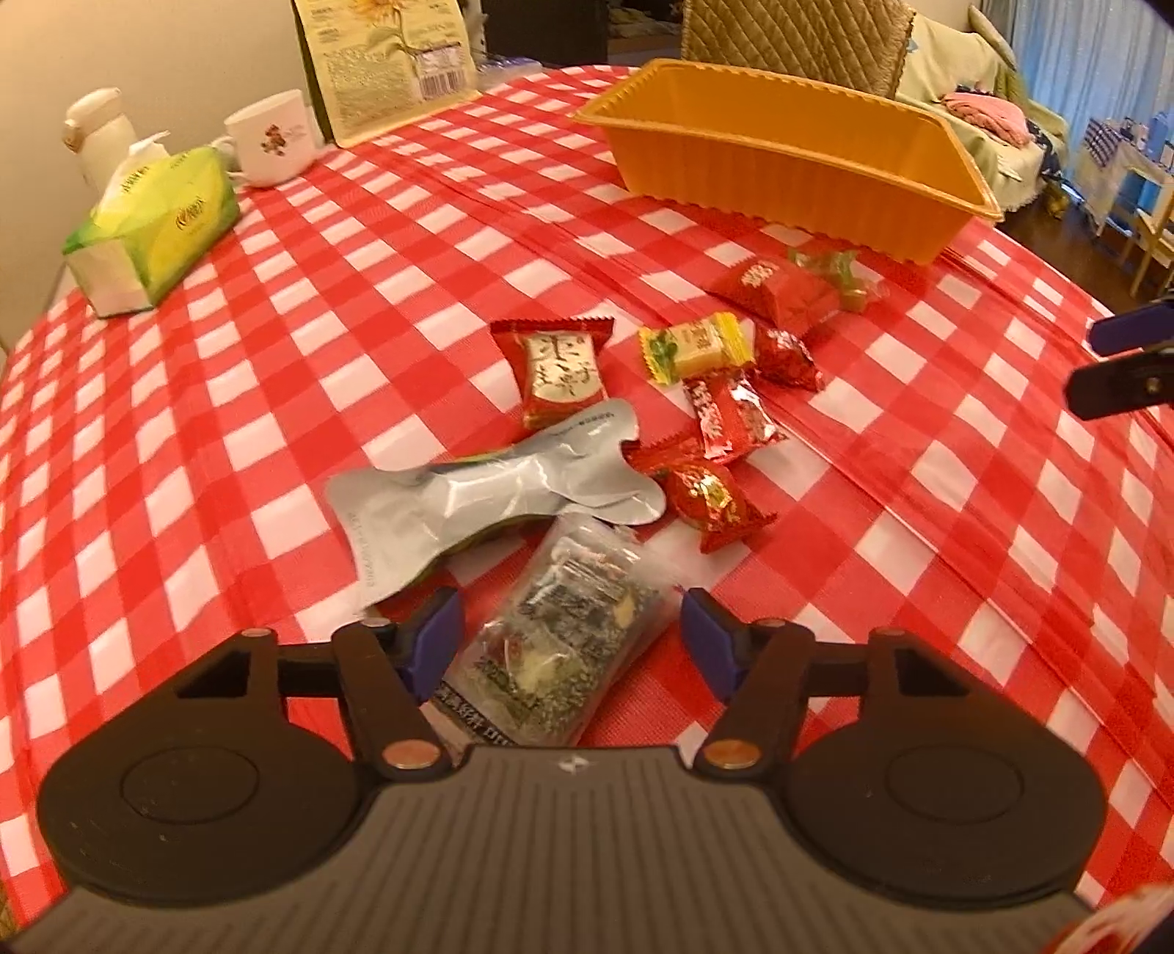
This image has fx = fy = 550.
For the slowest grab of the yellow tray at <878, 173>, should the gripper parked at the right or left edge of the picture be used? Left.
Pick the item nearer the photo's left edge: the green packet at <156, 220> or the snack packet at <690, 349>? The green packet.
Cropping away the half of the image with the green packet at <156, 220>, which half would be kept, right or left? Right.
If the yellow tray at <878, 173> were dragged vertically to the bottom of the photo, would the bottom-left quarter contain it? No.
